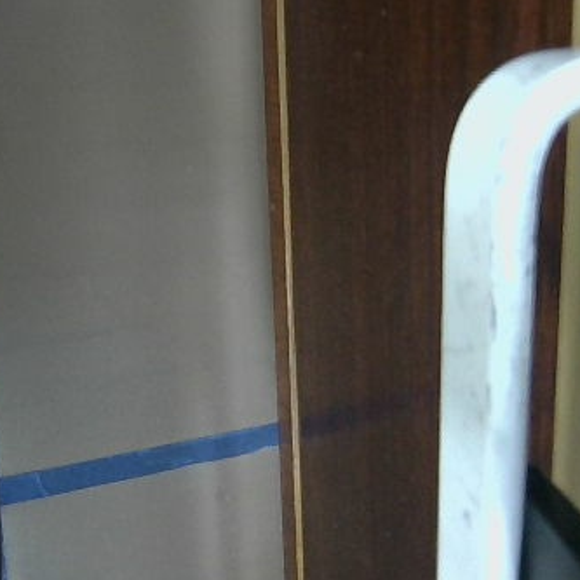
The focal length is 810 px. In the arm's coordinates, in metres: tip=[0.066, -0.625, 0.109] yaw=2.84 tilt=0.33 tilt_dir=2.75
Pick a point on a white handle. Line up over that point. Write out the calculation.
White handle: at (479, 352)
Where the gripper would land: (102, 324)
Error right in the image ≈ 0.023 m
Error up in the image ≈ 0.038 m (as if seen from straight overhead; perspective puts the point's pixel below the landing spot)
Image right, in the arm's axes = (cos(yaw), sin(yaw)) = (cos(2.84), sin(2.84)) = (-0.955, 0.297)
Image up, in the arm's axes = (-sin(yaw), cos(yaw)) = (-0.297, -0.955)
Move = error right · image right + error up · image up = 0.023 · (-0.955, 0.297) + 0.038 · (-0.297, -0.955) = (-0.033, -0.029) m
Goal = tip + move = (0.066, -0.625) + (-0.033, -0.029) = (0.033, -0.654) m
Length of the move = √((-0.033)² + (-0.029)²) = 0.044 m
Already lined up (within 0.02 m)? 0.044 ≥ 0.02, so no
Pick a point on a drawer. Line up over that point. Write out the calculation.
Drawer: at (397, 124)
Where the gripper would land: (102, 324)
Error right in the image ≈ 0.057 m
Error up in the image ≈ 0.068 m
Image right, in the arm's axes = (cos(yaw), sin(yaw)) = (cos(2.84), sin(2.84)) = (-0.955, 0.297)
Image up, in the arm's axes = (-sin(yaw), cos(yaw)) = (-0.297, -0.955)
Move = error right · image right + error up · image up = 0.057 · (-0.955, 0.297) + 0.068 · (-0.297, -0.955) = (-0.075, -0.048) m
Goal = tip + move = (0.066, -0.625) + (-0.075, -0.048) = (-0.009, -0.673) m
Length of the move = √((-0.075)² + (-0.048)²) = 0.089 m
Already lined up (within 0.02 m)? 0.089 ≥ 0.02, so no
